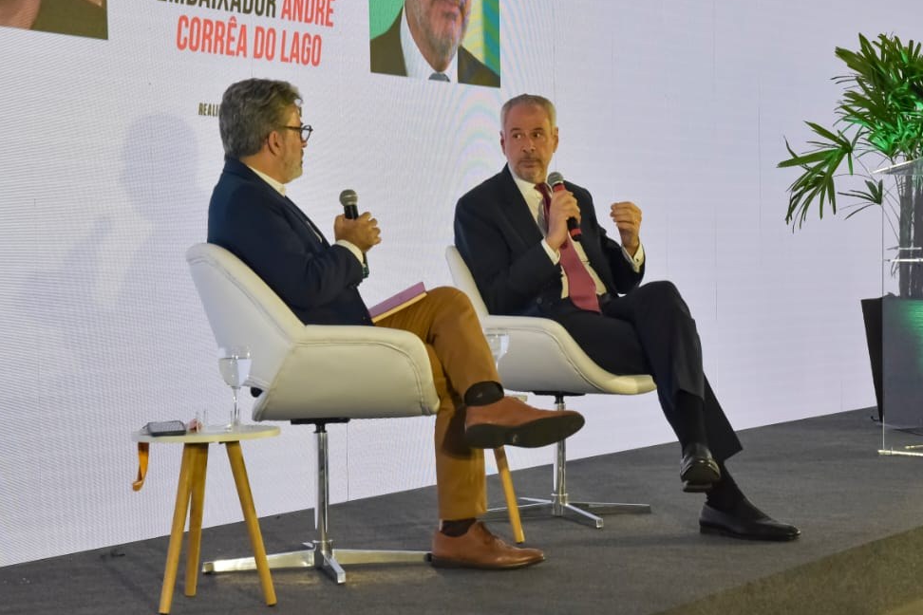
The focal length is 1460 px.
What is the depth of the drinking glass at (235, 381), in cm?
309.4
